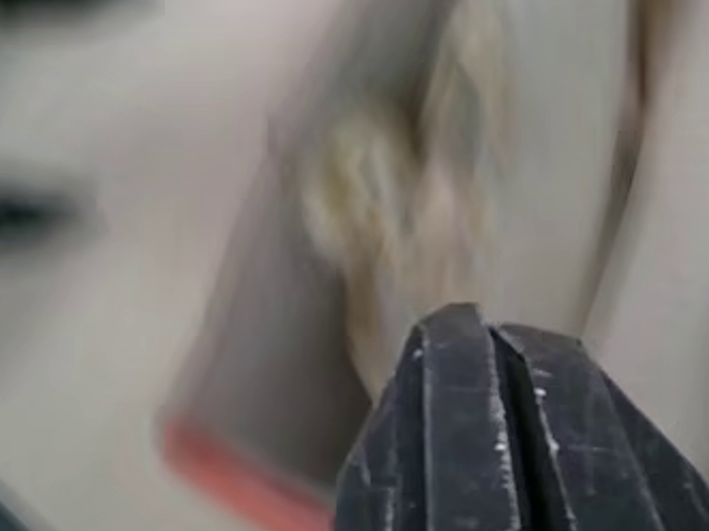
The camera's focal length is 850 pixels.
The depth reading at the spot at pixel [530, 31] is nineteen centimetres.
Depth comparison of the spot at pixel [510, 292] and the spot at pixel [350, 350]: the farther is the spot at pixel [350, 350].
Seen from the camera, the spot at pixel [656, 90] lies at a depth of eighteen centimetres.
